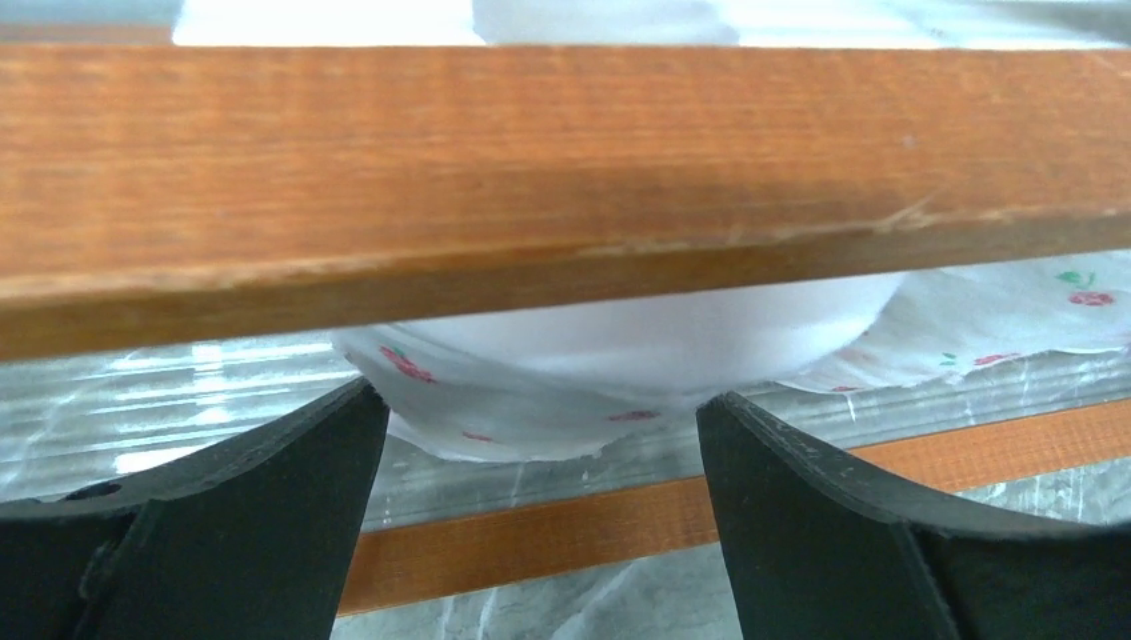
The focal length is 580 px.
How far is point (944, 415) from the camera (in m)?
0.22
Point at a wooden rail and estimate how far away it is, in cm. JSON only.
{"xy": [534, 160], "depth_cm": 4.1}
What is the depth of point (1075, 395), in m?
0.23
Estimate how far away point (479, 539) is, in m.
0.16
